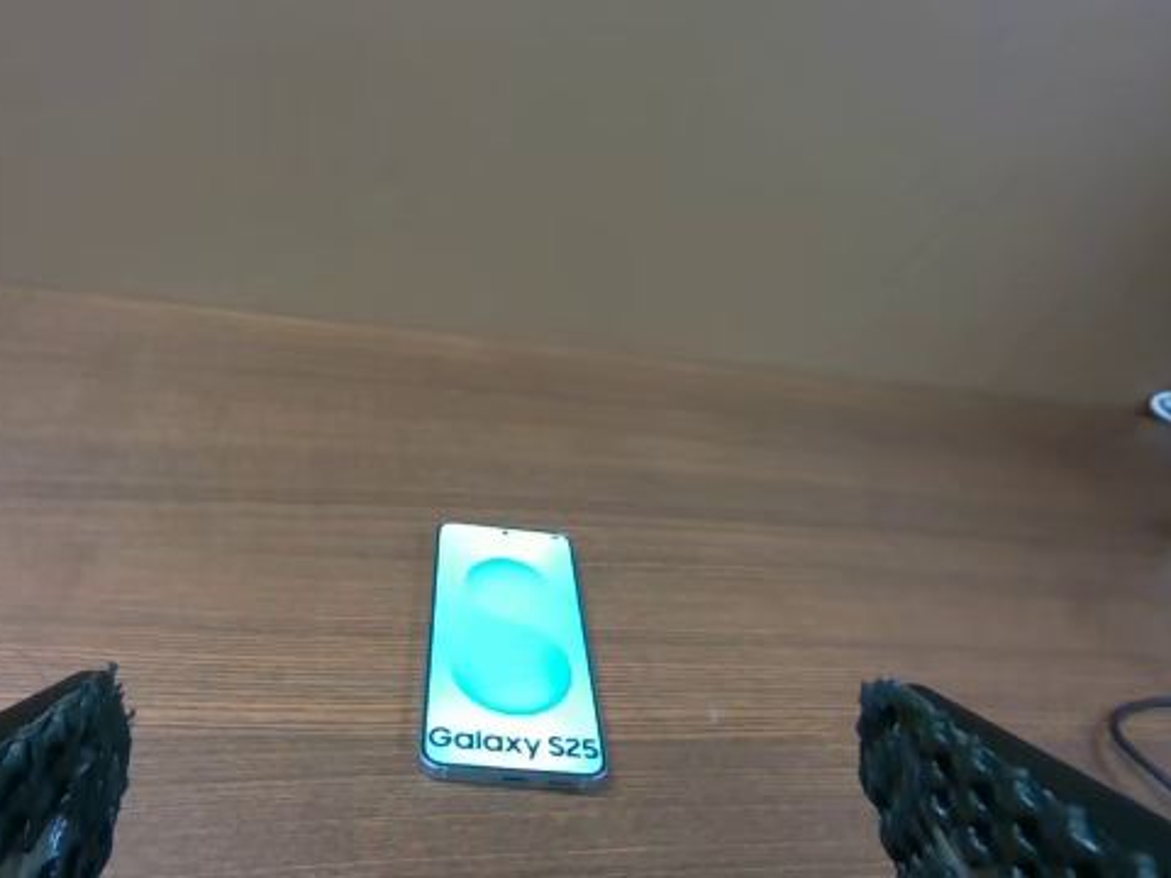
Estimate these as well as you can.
the phone grip opening ... 70 mm
the phone depth estimate ... 308 mm
